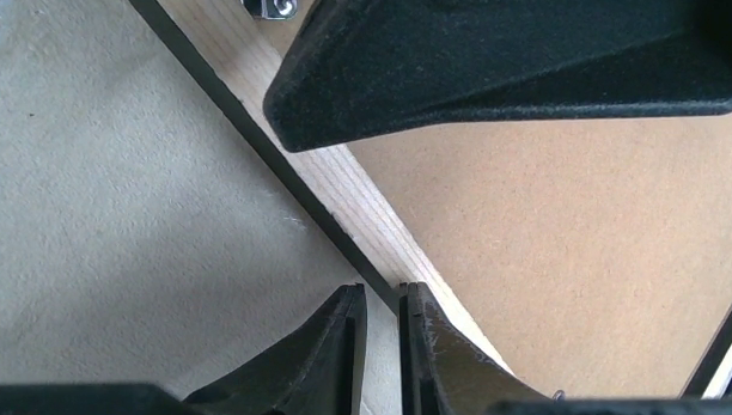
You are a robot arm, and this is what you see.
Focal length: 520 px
1. farther from camera: the spot at pixel 78,328 than the spot at pixel 721,197?
A. Yes
B. No
B
2. farther from camera: the spot at pixel 532,337 than the spot at pixel 175,90?
A. No
B. Yes
B
3. farther from camera: the spot at pixel 110,86 than the spot at pixel 565,145?
A. Yes
B. No
B
4. i need the depth for the spot at pixel 35,26
A. 2.0 inches
B. 0.9 inches
C. 4.4 inches
C
